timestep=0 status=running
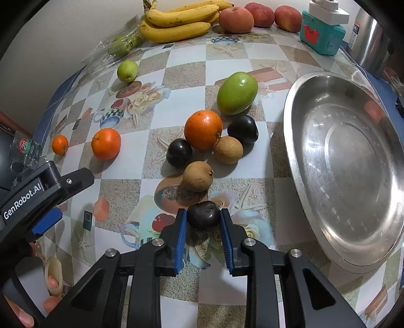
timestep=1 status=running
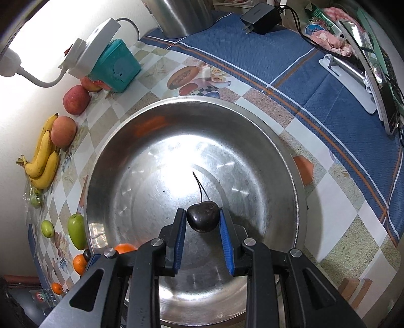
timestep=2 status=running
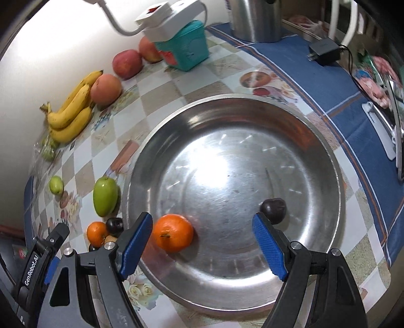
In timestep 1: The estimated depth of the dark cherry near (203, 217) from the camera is 116 mm.
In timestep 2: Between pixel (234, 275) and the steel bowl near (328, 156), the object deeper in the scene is pixel (234, 275).
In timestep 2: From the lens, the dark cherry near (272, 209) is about 131 mm away.
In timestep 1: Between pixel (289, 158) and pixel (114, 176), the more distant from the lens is pixel (114, 176).
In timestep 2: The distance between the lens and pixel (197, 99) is 212 mm.
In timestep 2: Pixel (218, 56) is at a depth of 237 mm.
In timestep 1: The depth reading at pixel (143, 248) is 71 mm.
